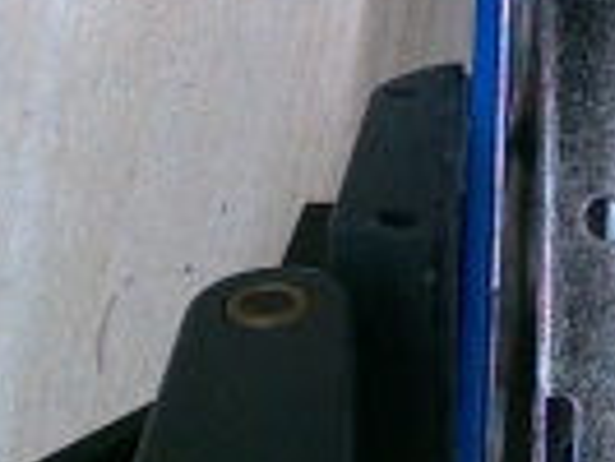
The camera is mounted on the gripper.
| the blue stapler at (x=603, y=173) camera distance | 86 mm |
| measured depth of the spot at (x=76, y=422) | 131 mm |
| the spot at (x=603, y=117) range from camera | 86 mm |
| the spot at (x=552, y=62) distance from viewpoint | 88 mm |
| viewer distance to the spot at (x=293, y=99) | 132 mm |
